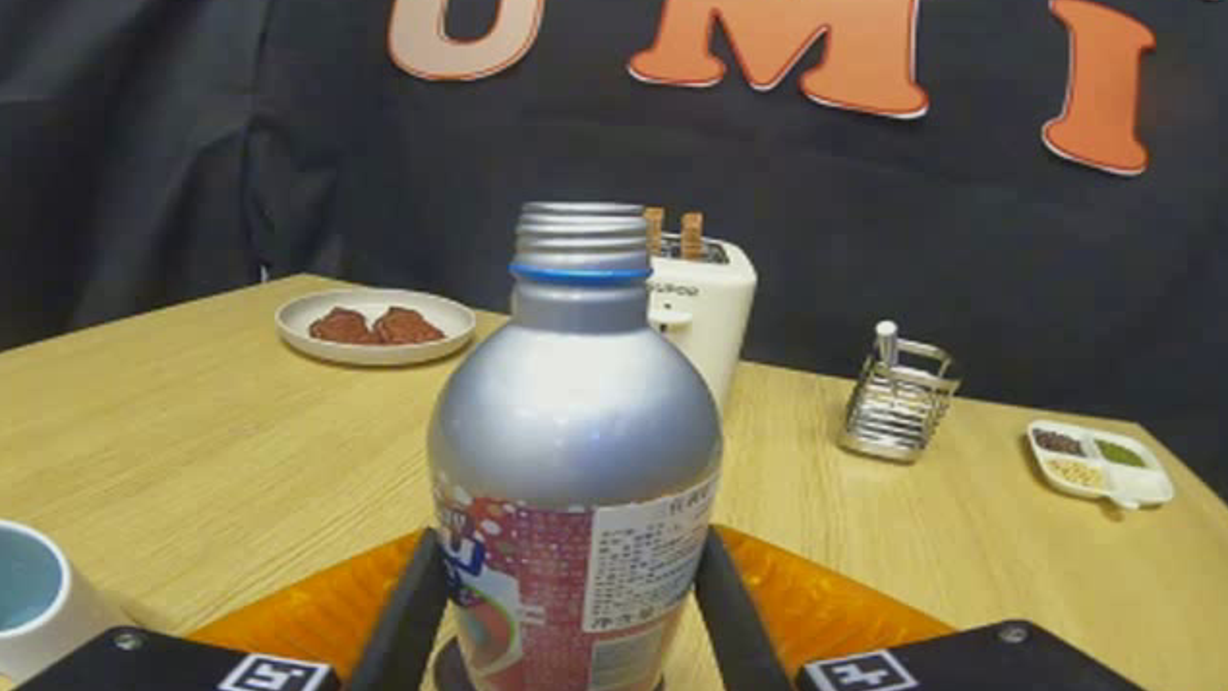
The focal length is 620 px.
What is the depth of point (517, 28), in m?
0.810
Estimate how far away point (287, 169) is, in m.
1.025
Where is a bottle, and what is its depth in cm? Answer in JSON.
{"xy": [573, 508], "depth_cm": 10.7}
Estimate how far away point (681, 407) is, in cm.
11.5
